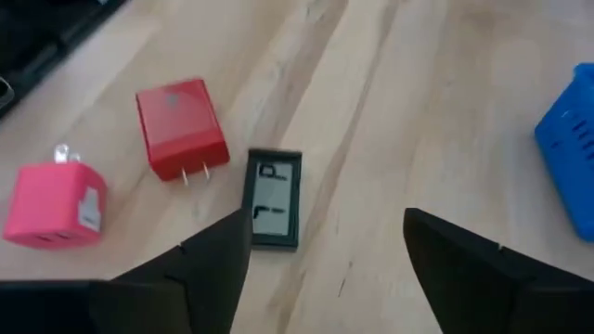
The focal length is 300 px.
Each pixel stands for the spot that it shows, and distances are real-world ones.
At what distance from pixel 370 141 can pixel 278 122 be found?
2.68 inches

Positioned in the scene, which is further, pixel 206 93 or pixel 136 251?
pixel 206 93

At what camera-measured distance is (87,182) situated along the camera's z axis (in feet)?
0.535

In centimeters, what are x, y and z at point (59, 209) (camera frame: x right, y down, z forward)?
(-11.7, 2.0, 14.7)

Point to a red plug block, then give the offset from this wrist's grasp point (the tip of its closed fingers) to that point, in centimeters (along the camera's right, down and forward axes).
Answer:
(181, 127), offset (-8.1, -4.3, 7.0)

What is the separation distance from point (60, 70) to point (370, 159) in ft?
0.789

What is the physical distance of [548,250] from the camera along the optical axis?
0.191m

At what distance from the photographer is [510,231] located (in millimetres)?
195

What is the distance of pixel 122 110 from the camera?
214 mm

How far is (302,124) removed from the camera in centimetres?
22.0

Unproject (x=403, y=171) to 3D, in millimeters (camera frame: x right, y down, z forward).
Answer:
(73, 2, 209)

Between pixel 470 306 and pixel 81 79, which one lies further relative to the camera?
pixel 81 79

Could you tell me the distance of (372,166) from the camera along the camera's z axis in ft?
0.687

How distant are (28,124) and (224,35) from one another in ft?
0.511

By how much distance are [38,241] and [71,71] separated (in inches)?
5.58

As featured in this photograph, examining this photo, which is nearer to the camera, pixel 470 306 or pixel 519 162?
pixel 470 306

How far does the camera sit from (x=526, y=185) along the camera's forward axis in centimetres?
21.2

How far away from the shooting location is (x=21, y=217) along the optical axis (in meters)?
0.142

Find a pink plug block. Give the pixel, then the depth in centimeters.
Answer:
(54,206), 14.6 centimeters
